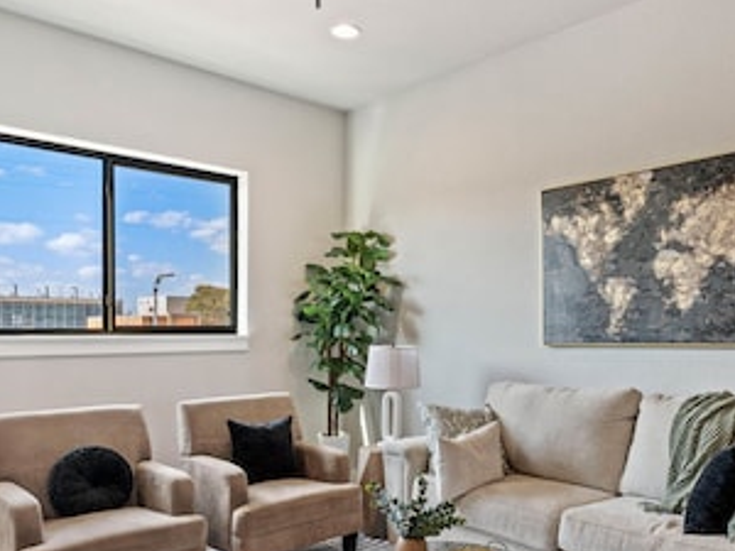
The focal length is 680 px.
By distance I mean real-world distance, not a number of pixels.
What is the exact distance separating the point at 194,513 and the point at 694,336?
260 centimetres

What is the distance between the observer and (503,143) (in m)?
4.31

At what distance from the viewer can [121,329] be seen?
4.50 meters

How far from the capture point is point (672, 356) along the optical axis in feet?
10.9

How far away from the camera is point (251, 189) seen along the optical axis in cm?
507

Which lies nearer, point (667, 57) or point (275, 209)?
point (667, 57)

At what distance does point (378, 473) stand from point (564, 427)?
1.08 m

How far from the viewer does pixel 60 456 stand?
10.7 ft

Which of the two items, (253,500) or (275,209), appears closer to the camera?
(253,500)

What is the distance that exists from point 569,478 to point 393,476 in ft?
3.01

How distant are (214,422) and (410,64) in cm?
262

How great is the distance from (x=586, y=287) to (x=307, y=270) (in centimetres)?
229

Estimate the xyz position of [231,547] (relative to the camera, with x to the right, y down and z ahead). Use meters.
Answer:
(-0.63, 1.30, 3.18)

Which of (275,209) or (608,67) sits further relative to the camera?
(275,209)

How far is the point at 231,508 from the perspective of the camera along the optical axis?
3241 millimetres

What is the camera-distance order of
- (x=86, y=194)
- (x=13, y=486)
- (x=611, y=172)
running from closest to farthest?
(x=13, y=486)
(x=611, y=172)
(x=86, y=194)

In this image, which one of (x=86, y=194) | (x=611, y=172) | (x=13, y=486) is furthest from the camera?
(x=86, y=194)

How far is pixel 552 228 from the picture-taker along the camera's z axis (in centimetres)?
393

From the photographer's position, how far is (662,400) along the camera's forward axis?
10.3 feet

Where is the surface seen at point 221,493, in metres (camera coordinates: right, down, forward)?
(-0.69, 1.07, 3.28)

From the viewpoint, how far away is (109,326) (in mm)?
4453

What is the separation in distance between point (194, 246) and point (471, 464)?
269 cm

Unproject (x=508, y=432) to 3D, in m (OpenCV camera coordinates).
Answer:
(0.76, 0.84, 3.50)
